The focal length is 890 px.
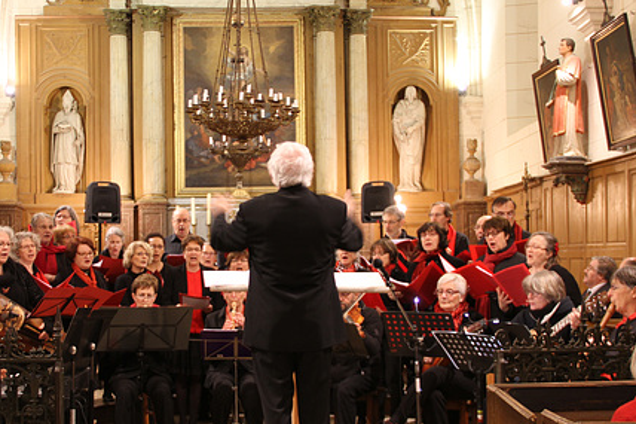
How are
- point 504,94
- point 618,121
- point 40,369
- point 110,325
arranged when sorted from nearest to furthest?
point 40,369, point 110,325, point 618,121, point 504,94

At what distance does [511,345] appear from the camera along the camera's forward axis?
161 inches

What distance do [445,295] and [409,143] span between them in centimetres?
938

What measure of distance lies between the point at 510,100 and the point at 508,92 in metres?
0.11

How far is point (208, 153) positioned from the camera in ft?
48.4

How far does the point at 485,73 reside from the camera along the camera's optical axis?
14.9 metres

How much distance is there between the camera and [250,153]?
11802 mm

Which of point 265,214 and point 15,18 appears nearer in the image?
point 265,214

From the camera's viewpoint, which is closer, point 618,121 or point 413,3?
point 618,121

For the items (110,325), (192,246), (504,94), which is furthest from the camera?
(504,94)

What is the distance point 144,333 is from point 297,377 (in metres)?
2.17

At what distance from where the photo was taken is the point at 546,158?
1136cm

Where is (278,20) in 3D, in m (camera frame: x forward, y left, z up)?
(15.01, 0.66, 3.20)

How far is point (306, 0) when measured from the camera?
1484 cm

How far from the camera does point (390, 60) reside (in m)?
15.4

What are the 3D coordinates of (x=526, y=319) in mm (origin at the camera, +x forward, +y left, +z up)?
(5874, -1361, -699)

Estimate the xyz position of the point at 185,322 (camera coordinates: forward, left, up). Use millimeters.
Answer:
(5811, 872, -721)

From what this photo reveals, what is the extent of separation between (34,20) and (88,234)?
3.77 m

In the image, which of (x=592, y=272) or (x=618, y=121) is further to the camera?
(x=618, y=121)

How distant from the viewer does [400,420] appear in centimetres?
610

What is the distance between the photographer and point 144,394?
6439mm

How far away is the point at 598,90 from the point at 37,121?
30.2ft

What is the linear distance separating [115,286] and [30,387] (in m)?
3.52
